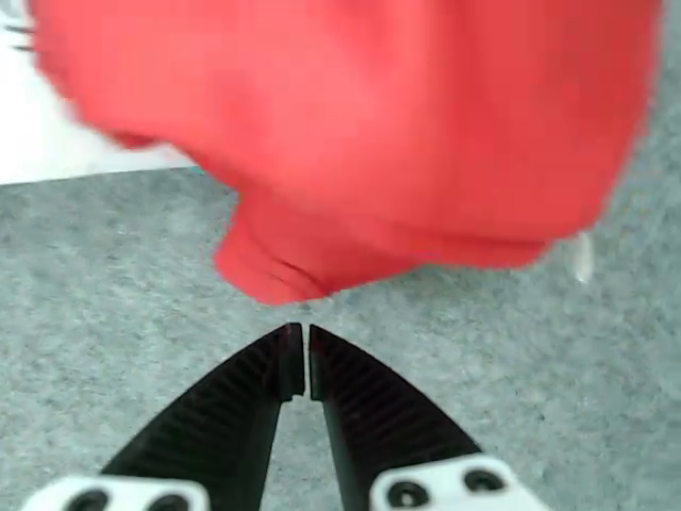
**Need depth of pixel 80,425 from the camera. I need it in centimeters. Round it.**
Roughly 20 centimeters.

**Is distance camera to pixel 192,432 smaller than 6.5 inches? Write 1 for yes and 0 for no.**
1

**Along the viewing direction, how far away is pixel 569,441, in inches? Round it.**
8 inches.

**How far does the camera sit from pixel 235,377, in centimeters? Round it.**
Its depth is about 11 centimeters.

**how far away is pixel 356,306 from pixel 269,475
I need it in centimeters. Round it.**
roughly 9 centimeters

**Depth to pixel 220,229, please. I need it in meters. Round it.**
0.17 meters from the camera.

